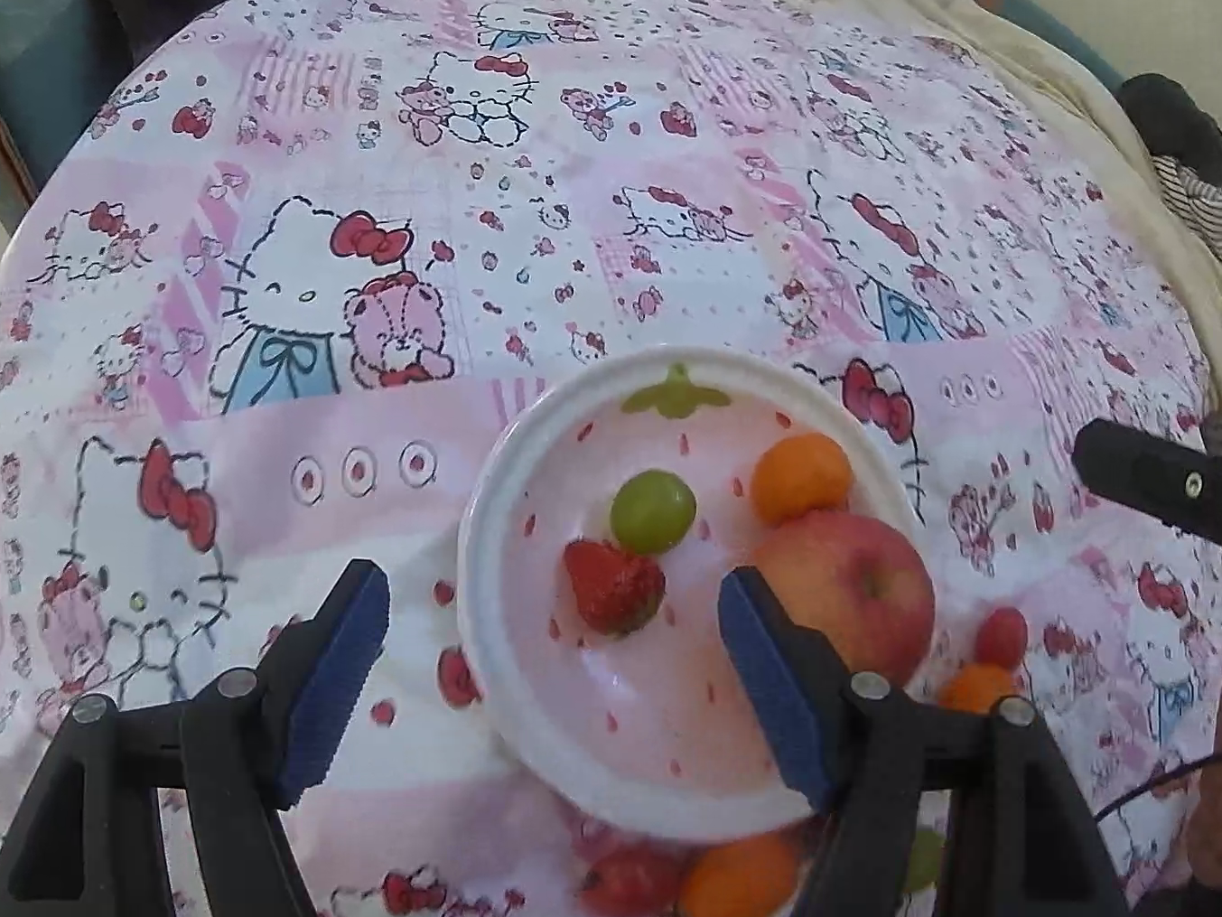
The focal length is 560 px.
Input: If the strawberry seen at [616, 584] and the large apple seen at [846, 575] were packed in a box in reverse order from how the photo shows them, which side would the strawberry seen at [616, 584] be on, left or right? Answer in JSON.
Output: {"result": "right"}
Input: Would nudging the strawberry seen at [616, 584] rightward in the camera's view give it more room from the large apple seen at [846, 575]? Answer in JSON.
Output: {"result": "no"}
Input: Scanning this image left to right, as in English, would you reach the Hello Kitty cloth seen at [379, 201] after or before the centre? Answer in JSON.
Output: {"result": "before"}
